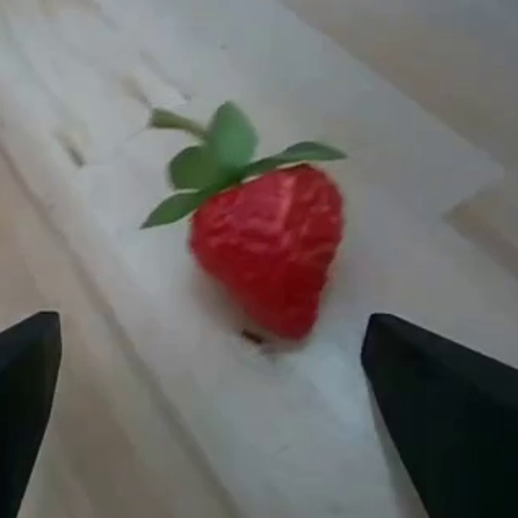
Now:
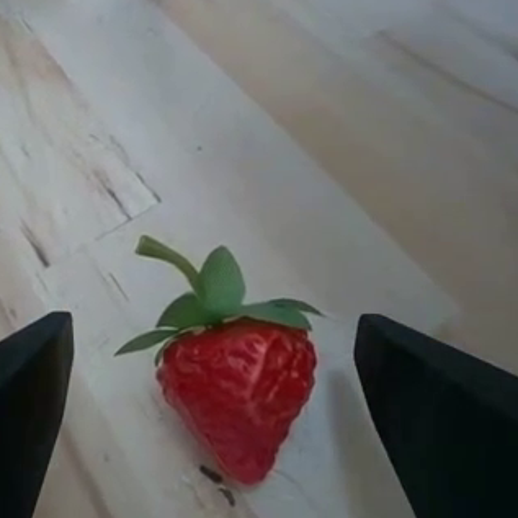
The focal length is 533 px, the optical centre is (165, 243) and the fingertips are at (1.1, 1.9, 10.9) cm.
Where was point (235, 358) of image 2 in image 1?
[259, 208]
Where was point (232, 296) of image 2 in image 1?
[244, 144]
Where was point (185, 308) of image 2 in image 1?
[196, 163]
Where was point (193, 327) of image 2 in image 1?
[214, 188]
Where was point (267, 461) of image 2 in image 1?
[306, 312]
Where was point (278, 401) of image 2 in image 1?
[310, 239]
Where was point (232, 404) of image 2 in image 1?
[263, 257]
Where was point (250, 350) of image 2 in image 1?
[273, 196]
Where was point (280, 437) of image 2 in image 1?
[317, 283]
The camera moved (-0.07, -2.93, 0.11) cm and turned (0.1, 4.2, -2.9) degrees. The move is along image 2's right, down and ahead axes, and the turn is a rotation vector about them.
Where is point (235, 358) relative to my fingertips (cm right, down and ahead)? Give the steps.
Match in image 1: (259, 208)
Lens distortion: small
With the camera's turn undone = (259, 208) rotated by (-0.1, -4.2, 2.9) degrees = (221, 213)
Shift in y = 213 - 358 = -145 px
Pixels from centre = 213 - 243 = -30 px
Depth = (focal length * move down - pixels from centre * move ahead) / shift = (533 * (-2.93) - (-30) * 0.11) / (-145) = (-1561.69 - (-3.3)) / (-145) = -1558.39 / (-145) = 10.7 cm
Right of the camera = (x - centre x) * depth / focal length = (235 - 165) * 10.7 / 533 = 1.4 cm
Down from the camera = (y - centre y) * depth / focal length = (358 - 243) * 10.7 / 533 = 2.3 cm
Offset = (right, down, depth) - fingertips = (1.4, 2.3, 10.7) - (1.1, 1.9, 10.9) = (0.3, 0.4, -0.2) cm
If I closed now, would that point be between the fingertips? yes
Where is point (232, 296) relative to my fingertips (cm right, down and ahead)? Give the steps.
Match in image 1: (244, 144)
Lens distortion: small
With the camera's turn undone = (244, 144) rotated by (-0.1, -4.2, 2.9) degrees = (209, 149)
Shift in y = 149 - 296 = -147 px
Pixels from centre = 149 - 243 = -94 px
Depth = (focal length * move down - pixels from centre * move ahead) / shift = (533 * (-2.93) - (-94) * 0.11) / (-147) = (-1561.69 - (-10.34)) / (-147) = -1551.35 / (-147) = 10.6 cm
Right of the camera = (x - centre x) * depth / focal length = (232 - 165) * 10.6 / 533 = 1.3 cm
Down from the camera = (y - centre y) * depth / focal length = (296 - 243) * 10.6 / 533 = 1.1 cm
Offset = (right, down, depth) - fingertips = (1.3, 1.1, 10.6) - (1.1, 1.9, 10.9) = (0.2, -0.8, -0.3) cm
If I closed now, would that point be between the fingertips? yes
